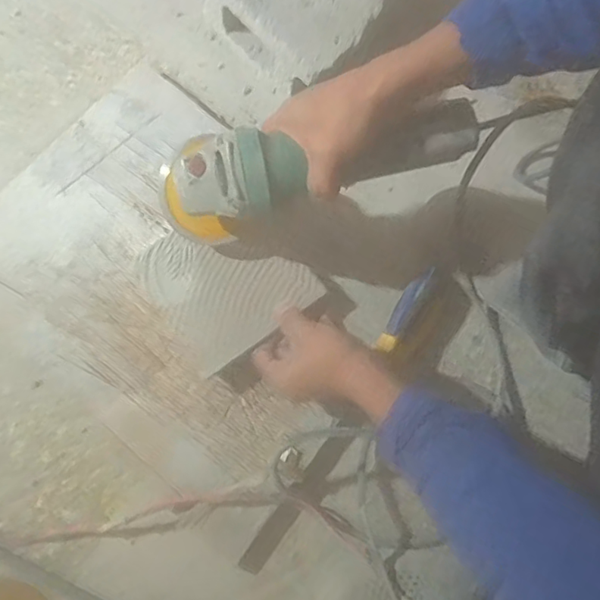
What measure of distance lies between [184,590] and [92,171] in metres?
0.43

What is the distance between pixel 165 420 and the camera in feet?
1.78

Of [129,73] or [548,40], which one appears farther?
[129,73]

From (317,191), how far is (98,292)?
0.26m

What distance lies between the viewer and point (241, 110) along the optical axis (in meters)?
0.65

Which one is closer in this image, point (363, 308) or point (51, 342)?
point (51, 342)

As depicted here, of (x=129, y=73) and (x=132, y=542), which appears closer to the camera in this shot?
(x=132, y=542)

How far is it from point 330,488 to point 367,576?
0.08 metres

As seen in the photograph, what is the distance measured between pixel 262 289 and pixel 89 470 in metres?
0.25

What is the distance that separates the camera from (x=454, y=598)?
20.35 inches

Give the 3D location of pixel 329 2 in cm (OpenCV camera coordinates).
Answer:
(3.2, -32.4, 57.9)

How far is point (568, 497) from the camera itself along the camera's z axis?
35.7cm

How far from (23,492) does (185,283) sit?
0.26 meters

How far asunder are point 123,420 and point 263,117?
378 millimetres

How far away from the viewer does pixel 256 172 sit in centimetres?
43.8

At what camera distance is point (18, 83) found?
2.003 feet

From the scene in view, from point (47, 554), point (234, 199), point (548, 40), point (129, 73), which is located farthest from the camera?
point (129, 73)

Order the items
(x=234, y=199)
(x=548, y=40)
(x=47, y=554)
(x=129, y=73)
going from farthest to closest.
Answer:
(x=129, y=73)
(x=47, y=554)
(x=234, y=199)
(x=548, y=40)

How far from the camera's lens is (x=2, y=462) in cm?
53.5

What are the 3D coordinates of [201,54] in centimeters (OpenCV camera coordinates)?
(-12.2, -30.3, 64.5)

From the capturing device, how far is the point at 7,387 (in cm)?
55.0

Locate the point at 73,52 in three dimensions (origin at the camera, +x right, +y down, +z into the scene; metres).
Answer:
(-0.278, -0.304, 0.628)

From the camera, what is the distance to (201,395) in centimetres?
55.3
